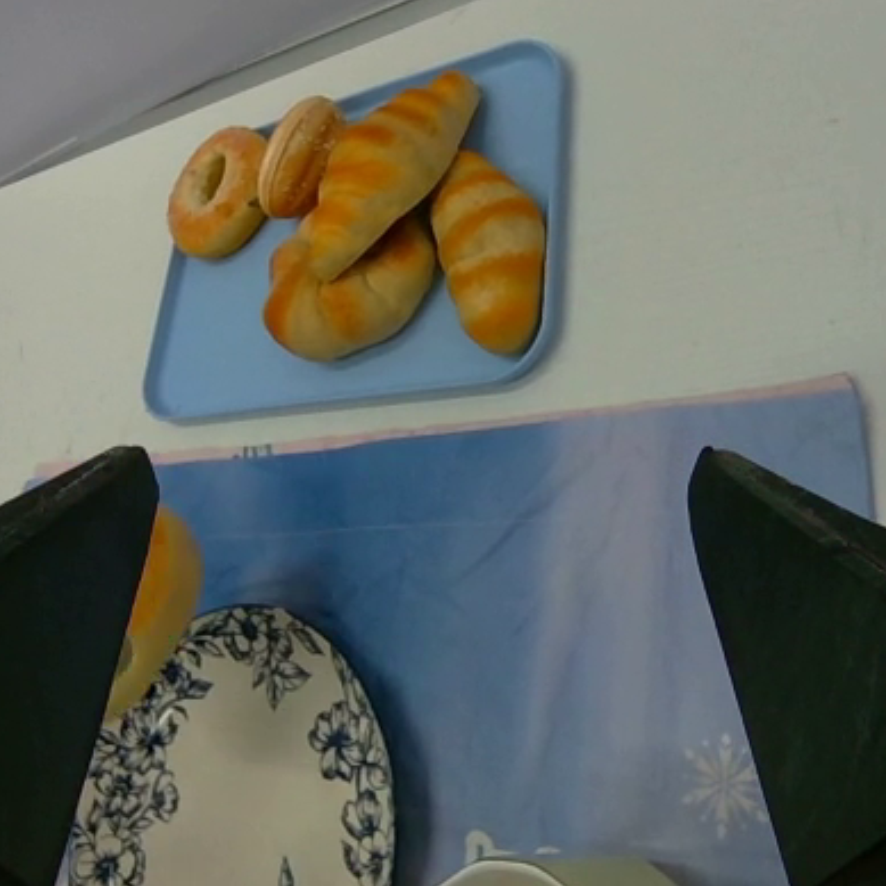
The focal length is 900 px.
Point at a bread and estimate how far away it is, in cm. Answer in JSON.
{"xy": [390, 160], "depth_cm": 48.1}
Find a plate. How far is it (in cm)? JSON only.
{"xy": [244, 775], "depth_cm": 46.0}
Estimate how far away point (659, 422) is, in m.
0.412
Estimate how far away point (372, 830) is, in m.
0.405
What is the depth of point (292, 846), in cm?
42.9
